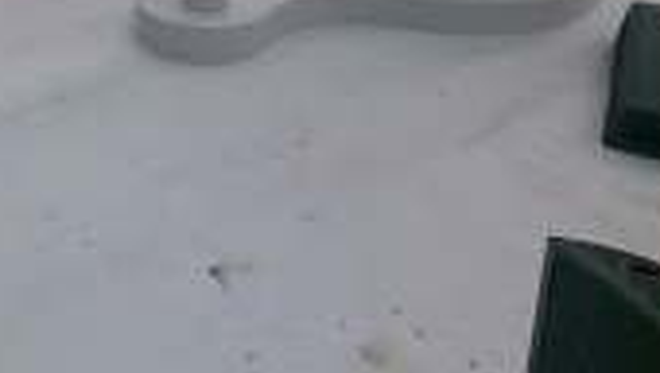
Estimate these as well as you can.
Please compare the point at <36, 165> and the point at <308, 9> and say which is nearer to the camera. point at <36, 165>
Depth-wise, how much farther is the point at <165, 176> than the point at <153, 363>, in m? No need to be exact. Leave out the unit. 0.07
Does the camera see the point at <611, 324> at a greater distance than the point at <211, 25>? Yes or no? no
In this picture, how far from the camera is the point at <561, 188>, in m? No need to be exact. Leave out the unit. 0.30
Now find how far the point at <561, 188> is from the point at <153, 363>. (in m) No need to be exact. Leave out the unit. 0.16
need distance the point at <165, 176> to the point at <211, 25>
(in m) No need to be exact. Leave out the unit. 0.09
